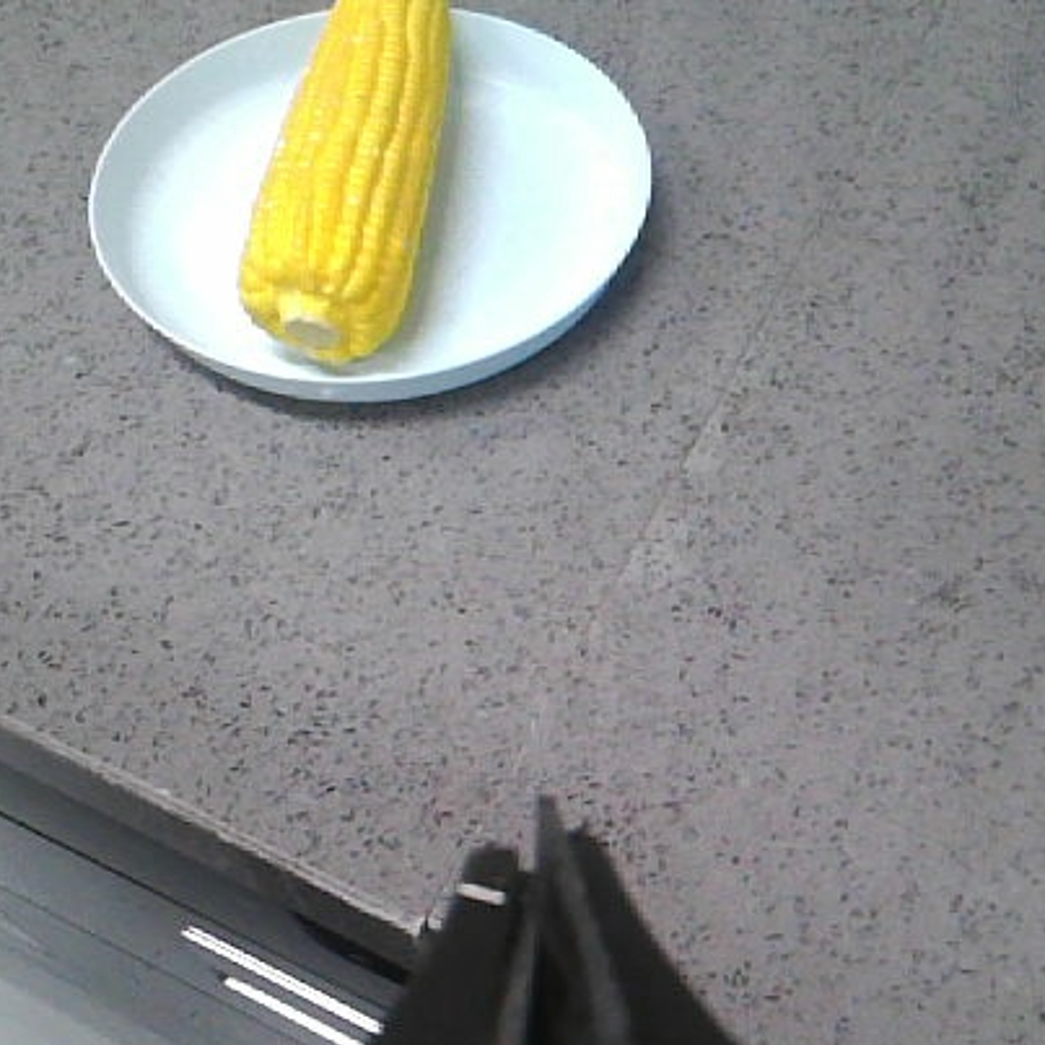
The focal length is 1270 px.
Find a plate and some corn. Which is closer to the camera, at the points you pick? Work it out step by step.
Plate: pixel (545, 175), depth ~ 44.6 cm
Corn: pixel (333, 245), depth ~ 36.9 cm
Depths: 36.9 < 44.6
Closer to the camera: corn
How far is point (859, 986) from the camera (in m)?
0.29
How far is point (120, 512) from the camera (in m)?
0.37
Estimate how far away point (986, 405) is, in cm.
38.8
